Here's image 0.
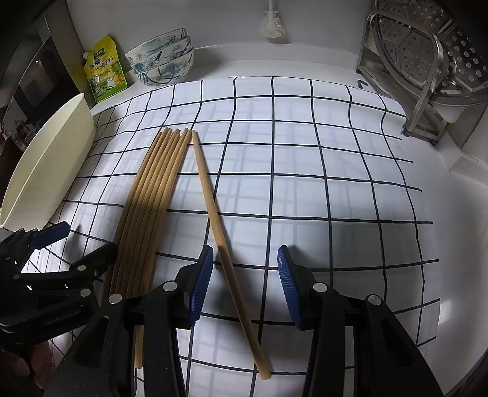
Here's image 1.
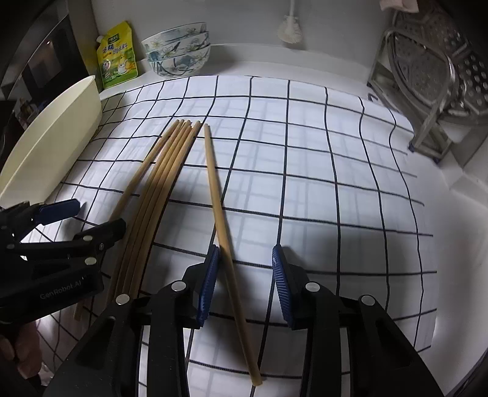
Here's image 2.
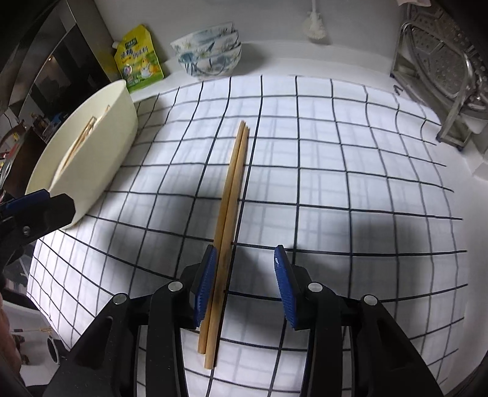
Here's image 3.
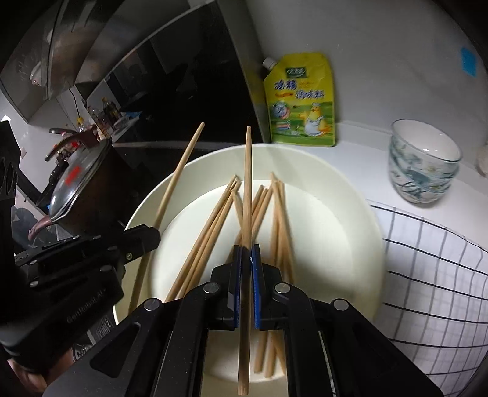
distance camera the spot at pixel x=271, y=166 24.8 centimeters
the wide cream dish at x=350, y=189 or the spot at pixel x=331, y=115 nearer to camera The wide cream dish at x=350, y=189
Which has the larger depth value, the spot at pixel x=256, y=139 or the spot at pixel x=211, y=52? The spot at pixel x=256, y=139
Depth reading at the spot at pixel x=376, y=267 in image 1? 11.7 centimeters
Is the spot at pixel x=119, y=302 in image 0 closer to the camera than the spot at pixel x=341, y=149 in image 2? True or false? True
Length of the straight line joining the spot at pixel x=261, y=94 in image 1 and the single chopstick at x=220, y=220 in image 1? 16.8 centimeters
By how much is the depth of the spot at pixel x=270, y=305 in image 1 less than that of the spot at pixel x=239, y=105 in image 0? 9.7 centimeters
